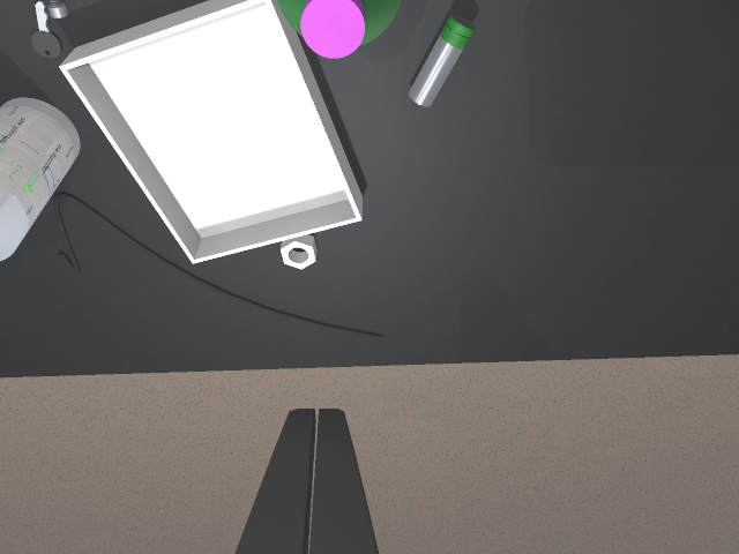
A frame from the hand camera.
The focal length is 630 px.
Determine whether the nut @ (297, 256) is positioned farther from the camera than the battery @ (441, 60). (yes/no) yes
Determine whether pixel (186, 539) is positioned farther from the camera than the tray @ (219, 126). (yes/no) yes
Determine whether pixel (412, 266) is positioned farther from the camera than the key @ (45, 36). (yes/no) yes
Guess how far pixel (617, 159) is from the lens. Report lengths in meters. 0.565 m
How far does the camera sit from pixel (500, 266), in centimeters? 65.2 cm
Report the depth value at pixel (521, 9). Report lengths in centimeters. 47.7 cm
